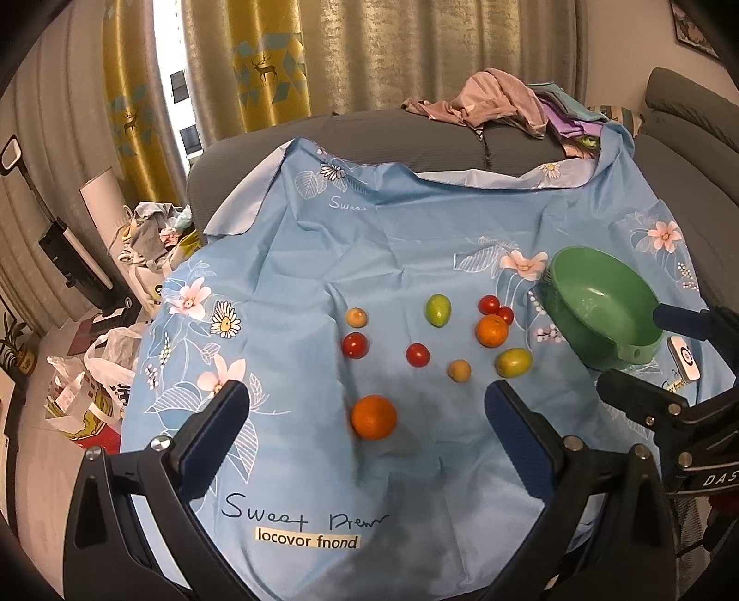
Find an orange. Give the pixel, then the depth in centimeters.
(373, 416), 25.2 cm
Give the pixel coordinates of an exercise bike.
Not in the image
Point to a blue floral cloth.
(397, 241)
What's the z-distance of the spot at pixel (544, 383) from the camera?
~28.3 cm
